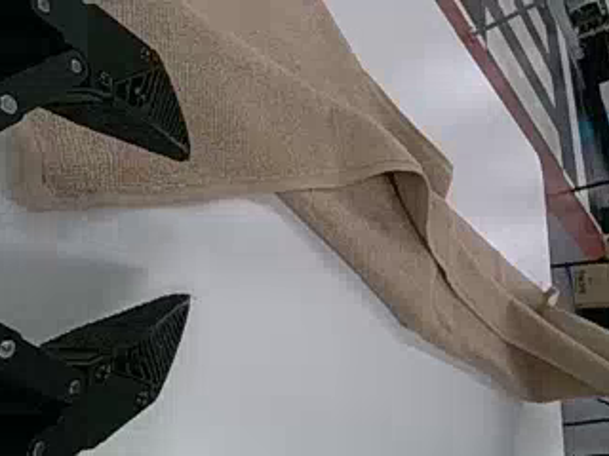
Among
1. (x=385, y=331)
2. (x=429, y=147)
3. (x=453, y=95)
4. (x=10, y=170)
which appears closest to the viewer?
(x=10, y=170)

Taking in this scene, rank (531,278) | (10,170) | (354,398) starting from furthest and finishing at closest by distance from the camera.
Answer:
(531,278) > (354,398) > (10,170)

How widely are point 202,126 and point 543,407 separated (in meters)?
0.595

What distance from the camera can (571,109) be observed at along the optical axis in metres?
5.869

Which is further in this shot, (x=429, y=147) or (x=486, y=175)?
(x=486, y=175)

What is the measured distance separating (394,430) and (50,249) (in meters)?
0.266

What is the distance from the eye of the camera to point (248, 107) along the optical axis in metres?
0.257

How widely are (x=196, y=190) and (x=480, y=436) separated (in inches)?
15.09

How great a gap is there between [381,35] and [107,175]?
325mm

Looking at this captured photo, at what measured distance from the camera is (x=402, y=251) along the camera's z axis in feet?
1.183

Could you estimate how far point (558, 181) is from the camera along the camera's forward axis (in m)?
4.439

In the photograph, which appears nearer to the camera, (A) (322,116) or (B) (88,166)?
(B) (88,166)

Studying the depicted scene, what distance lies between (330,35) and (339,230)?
171 millimetres

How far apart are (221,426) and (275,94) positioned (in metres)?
0.202

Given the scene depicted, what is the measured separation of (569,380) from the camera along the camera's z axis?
0.470m

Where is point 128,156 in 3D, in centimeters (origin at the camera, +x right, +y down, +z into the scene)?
(-8.3, -3.4, 20.3)

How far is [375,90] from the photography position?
378mm

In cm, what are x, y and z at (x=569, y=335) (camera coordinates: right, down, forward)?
(33.7, 13.7, 49.4)

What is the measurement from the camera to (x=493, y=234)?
1.762 feet

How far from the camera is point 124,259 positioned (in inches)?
7.76

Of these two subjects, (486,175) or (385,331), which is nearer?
(385,331)

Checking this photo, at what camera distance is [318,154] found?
0.986ft

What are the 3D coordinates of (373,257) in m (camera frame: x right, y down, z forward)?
(0.056, 0.023, 0.325)
